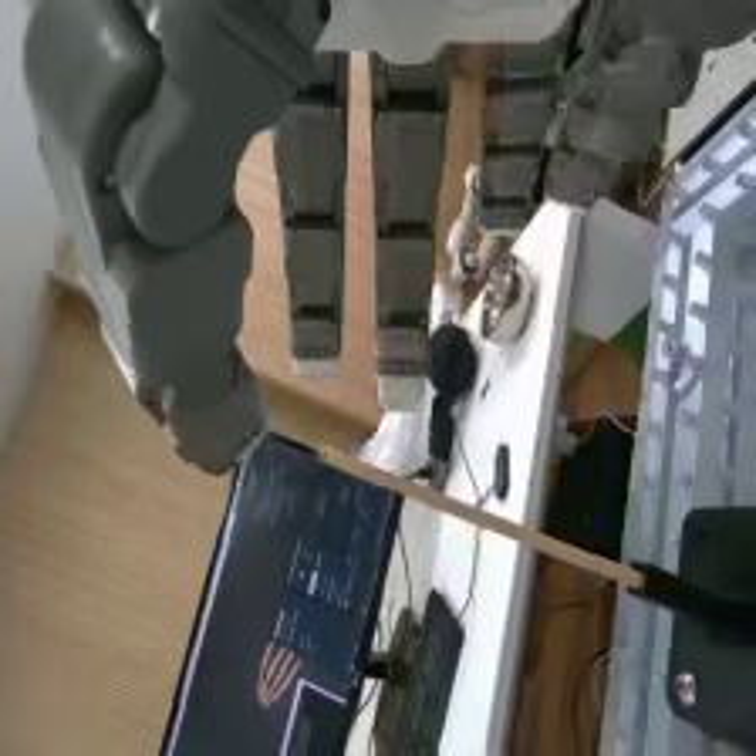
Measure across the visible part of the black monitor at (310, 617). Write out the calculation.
Physical span ≈ 32.9 cm
Endpoints: (203, 591), (373, 633)
Span in pixels = √((373 - 203)² + (633 - 591)²) = 175 px
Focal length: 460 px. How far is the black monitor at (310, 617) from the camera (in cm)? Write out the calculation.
Depth = focal length × physical span / span in pixels = 460 × 32.9 / 175 = 86.5 cm
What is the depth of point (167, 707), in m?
2.297
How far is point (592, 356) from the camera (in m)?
1.958
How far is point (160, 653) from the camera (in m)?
2.343
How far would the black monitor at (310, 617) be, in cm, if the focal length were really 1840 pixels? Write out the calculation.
Depth = focal length × physical span / span in pixels = 1840 × 32.9 / 175 = 345.9 cm
